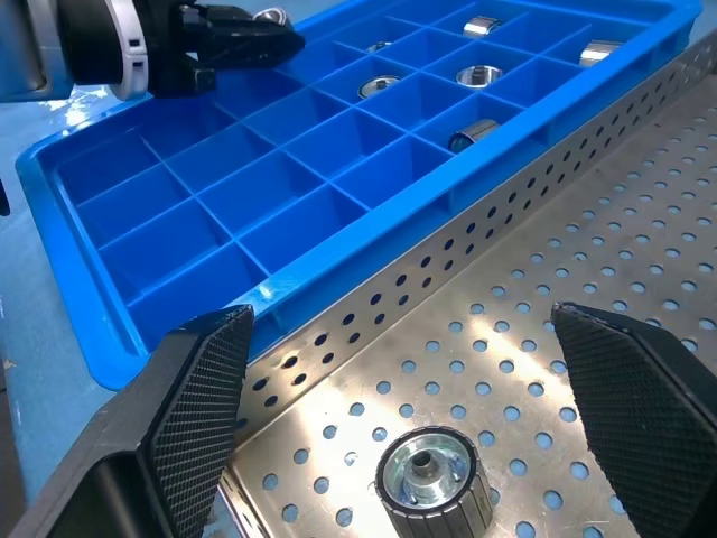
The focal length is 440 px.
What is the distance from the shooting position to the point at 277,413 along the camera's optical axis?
20.3 centimetres

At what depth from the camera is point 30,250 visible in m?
0.31

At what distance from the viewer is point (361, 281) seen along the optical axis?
0.646ft

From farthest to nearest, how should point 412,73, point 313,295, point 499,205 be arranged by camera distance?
point 412,73, point 499,205, point 313,295

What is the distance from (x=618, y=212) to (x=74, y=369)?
0.32 m

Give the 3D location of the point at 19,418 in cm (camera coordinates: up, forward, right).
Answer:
(-7.8, 22.9, -17.2)

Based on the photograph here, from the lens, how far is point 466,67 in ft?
1.13

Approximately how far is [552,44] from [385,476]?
343 mm

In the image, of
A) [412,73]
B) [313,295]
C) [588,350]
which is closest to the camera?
[588,350]

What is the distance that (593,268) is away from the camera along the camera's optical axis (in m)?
0.23

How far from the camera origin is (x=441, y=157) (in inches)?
10.08

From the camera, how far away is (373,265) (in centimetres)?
19.8

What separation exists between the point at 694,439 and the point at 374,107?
27.9cm

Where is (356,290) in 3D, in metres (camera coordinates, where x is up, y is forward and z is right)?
(-0.009, 0.193, 0.002)

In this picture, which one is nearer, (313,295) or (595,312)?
(595,312)

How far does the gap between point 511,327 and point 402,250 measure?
2.62 inches

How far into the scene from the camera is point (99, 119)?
29.1 cm

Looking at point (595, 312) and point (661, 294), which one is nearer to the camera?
point (595, 312)

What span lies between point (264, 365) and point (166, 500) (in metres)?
0.12

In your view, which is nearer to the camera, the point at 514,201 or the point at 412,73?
the point at 514,201

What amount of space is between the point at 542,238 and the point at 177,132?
25.4 cm

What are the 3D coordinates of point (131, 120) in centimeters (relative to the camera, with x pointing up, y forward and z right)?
(10.0, 29.9, -14.8)

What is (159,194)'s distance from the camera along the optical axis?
284 millimetres
